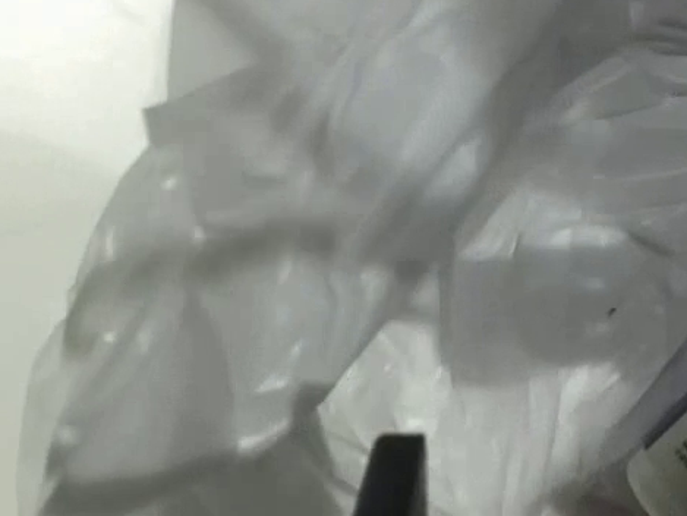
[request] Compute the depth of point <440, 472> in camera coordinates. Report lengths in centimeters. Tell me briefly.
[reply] The camera is separated from point <440, 472> by 25.8 centimeters.
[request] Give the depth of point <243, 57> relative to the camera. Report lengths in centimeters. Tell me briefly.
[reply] The distance from the camera to point <243, 57> is 23.6 centimeters.
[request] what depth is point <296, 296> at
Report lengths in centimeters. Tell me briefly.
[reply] The depth of point <296, 296> is 24.7 centimeters.
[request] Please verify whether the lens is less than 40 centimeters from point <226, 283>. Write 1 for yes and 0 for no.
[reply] 1
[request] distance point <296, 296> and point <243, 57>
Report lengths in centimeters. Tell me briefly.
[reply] distance from point <296, 296> to point <243, 57> is roughly 5.3 centimeters
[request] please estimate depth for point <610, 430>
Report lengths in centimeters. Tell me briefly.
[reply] Along the camera's viewing axis, point <610, 430> is 25.5 centimeters out.
